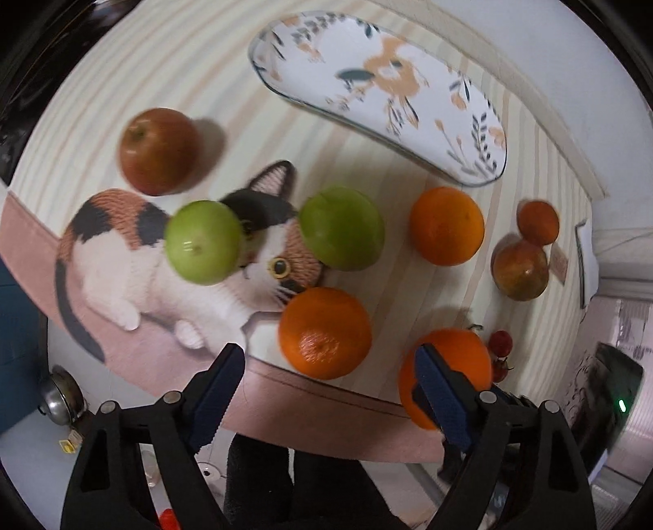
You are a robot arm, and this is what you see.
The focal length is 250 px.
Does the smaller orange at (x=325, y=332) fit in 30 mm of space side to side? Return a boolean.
False
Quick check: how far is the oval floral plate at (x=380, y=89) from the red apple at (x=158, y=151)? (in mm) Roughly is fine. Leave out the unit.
208
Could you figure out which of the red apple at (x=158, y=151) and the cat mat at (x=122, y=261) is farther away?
cat mat
